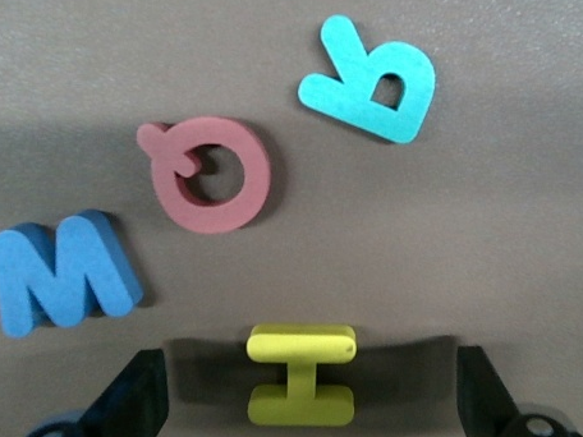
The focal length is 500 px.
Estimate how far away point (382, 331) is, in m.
0.150
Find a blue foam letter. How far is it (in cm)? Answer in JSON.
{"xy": [49, 280], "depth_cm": 13.9}
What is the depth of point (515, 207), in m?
0.145
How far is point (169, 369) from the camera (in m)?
0.152
